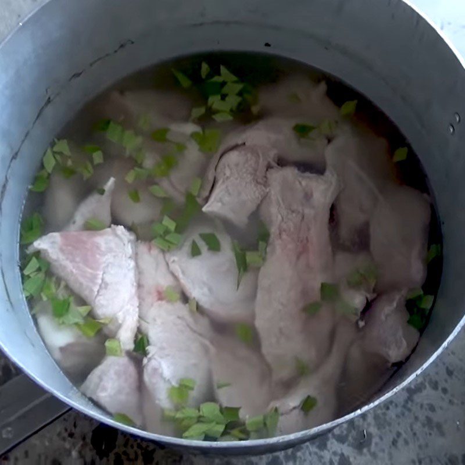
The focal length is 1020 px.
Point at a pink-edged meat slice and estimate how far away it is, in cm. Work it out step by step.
Pixel: (98, 274)
Edge pixels: (67, 232), (136, 328)
Size in the image = √((136 - 67)² + (328 - 232)²) = 118 px
Physical size ≈ 5.7 cm
Distance from the camera = focal length × physical size / size in the image = 1020 × 5.7 / 118 = 49.3 cm
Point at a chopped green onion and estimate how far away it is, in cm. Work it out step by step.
Pixel: (239, 261)
Edge pixels: (236, 241), (238, 288)
Size in the image = √((238 - 236)² + (288 - 241)²) = 47 px
Physical size ≈ 2.3 cm
Distance from the camera = focal length × physical size / size in the image = 1020 × 2.3 / 47 = 49.9 cm
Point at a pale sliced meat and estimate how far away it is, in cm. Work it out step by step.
Pixel: (295, 269)
Edge pixels: (286, 379), (300, 173)
Size in the image = √((300 - 286)² + (379 - 173)²) = 206 px
Physical size ≈ 10.0 cm
Distance from the camera = focal length × physical size / size in the image = 1020 × 10.0 / 206 = 49.5 cm
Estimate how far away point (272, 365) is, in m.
0.487
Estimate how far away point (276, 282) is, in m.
0.492
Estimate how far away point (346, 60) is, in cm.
52.4
